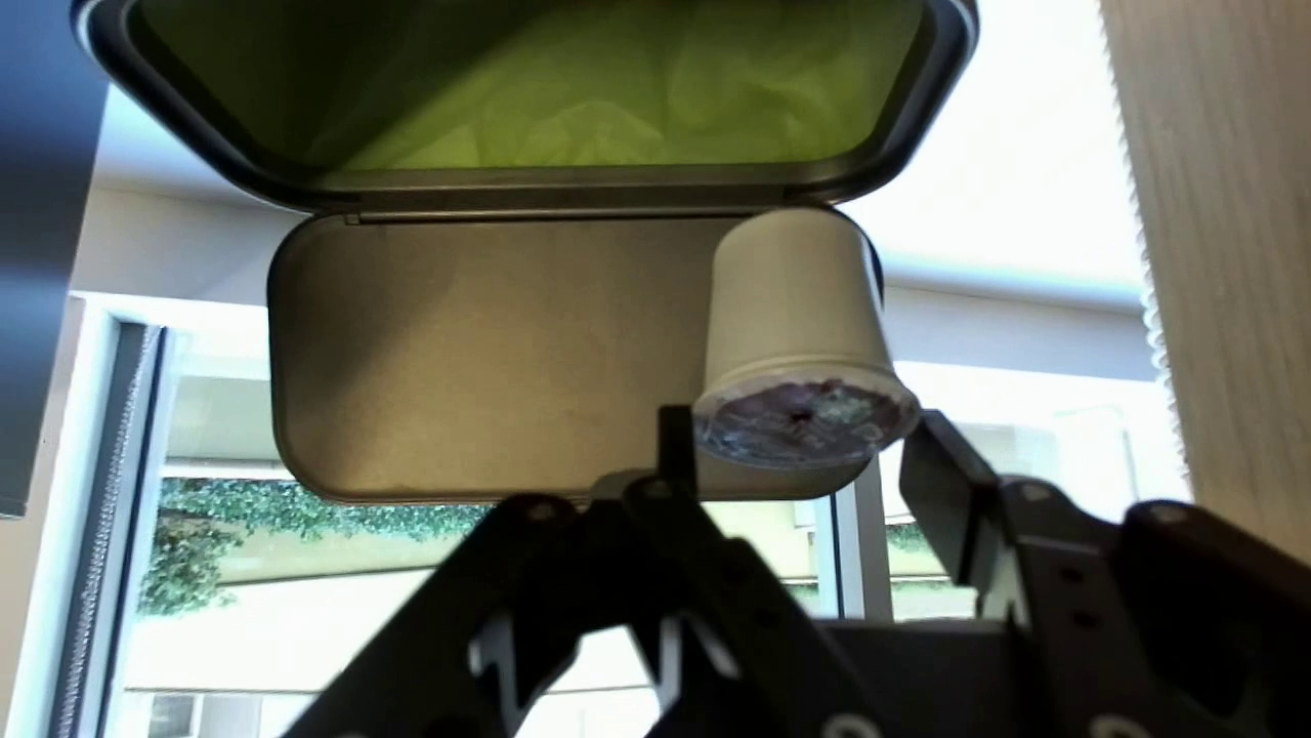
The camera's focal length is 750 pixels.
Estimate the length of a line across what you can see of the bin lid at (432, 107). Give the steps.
True size: about 24.4 cm
Opposite edges: (144, 107), (938, 107)
Size in the image = 938 - 144 = 794 px
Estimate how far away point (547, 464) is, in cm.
27.9
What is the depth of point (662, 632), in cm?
10.7
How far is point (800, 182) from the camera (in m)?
0.282
